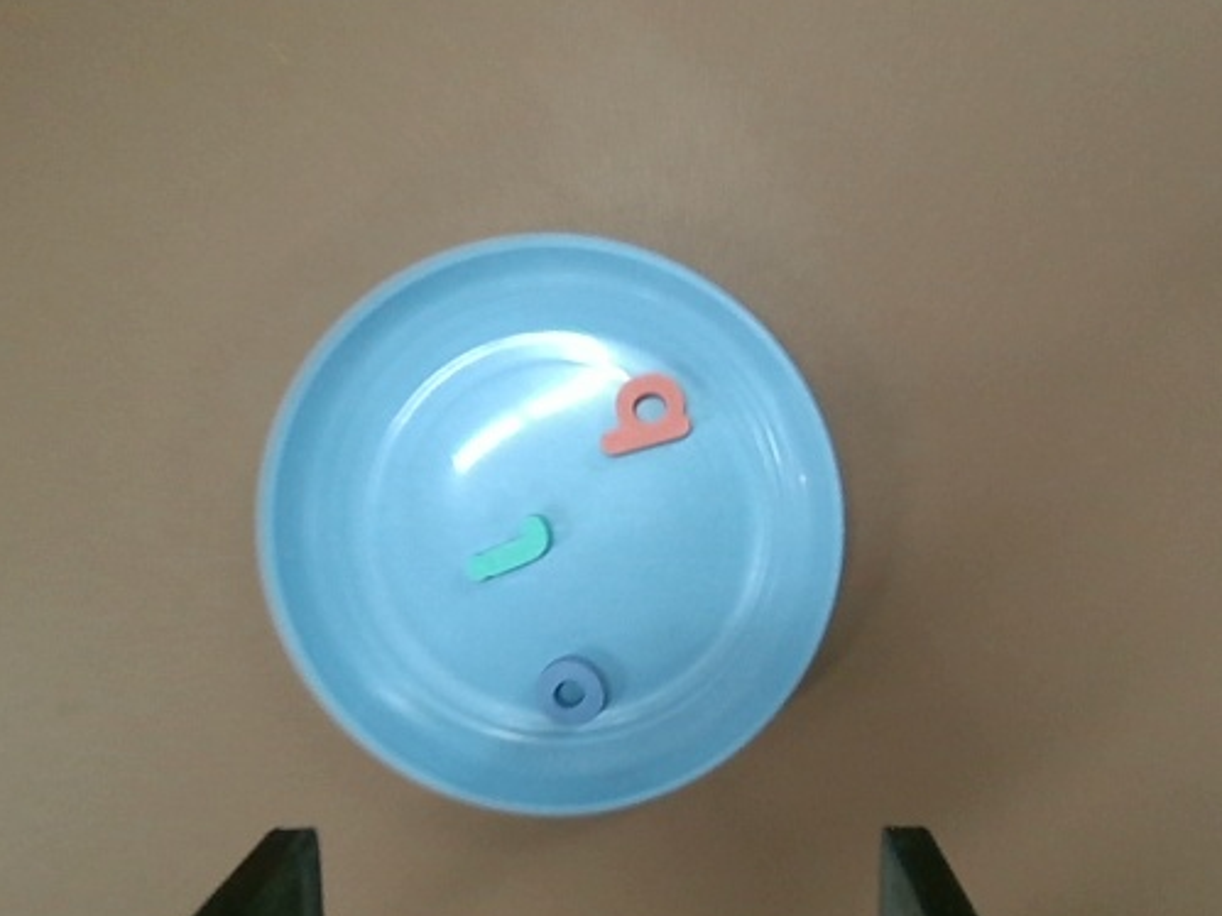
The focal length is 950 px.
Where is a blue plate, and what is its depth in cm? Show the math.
Pixel: (549, 613)
Opposite edges: (258, 525), (841, 525)
Apparent size = 841 - 258 = 583 px
Actual size ≈ 19.9 cm
Depth = focal length · actual size / apparent size = 950 · 19.9 / 583 = 32.4 cm
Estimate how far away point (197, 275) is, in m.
0.338
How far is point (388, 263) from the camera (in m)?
0.339
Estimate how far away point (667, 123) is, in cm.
33.6
